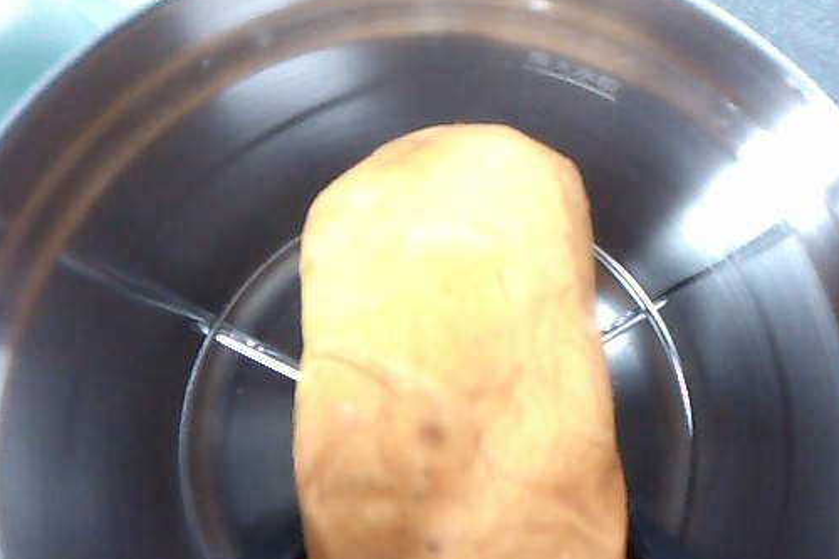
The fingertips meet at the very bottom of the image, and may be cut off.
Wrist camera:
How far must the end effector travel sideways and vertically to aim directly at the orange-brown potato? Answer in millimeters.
2 mm left and 31 mm up
